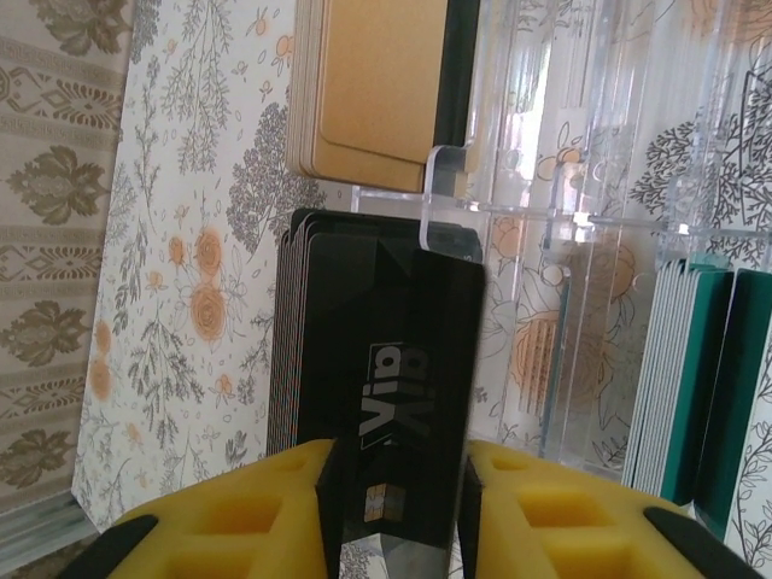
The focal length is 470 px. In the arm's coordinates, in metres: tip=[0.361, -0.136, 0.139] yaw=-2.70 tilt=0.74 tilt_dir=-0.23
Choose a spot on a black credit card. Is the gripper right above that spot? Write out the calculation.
Black credit card: pixel (398, 362)
Spot straight below the gripper: (570, 367)
Gap right in the picture ~ -0.020 m
Gap up in the picture ~ 0.015 m
Picture right, in the arm's axes = (cos(yaw), sin(yaw)) = (cos(-2.70), sin(-2.70)) = (-0.904, -0.427)
Picture up, in the arm's axes = (-sin(yaw), cos(yaw)) = (0.427, -0.904)
Move = gap right * picture right + gap up * picture up = -0.020 * (-0.904, -0.427) + 0.015 * (0.427, -0.904) = (0.024, -0.005) m
Goal = tip + move = (0.361, -0.136) + (0.024, -0.005) = (0.385, -0.141) m
Length of the move = sqrt(0.024**2 + (-0.005)**2) = 0.025 m
Lined up (within 0.02 m)? 0.025 >= 0.02, so no
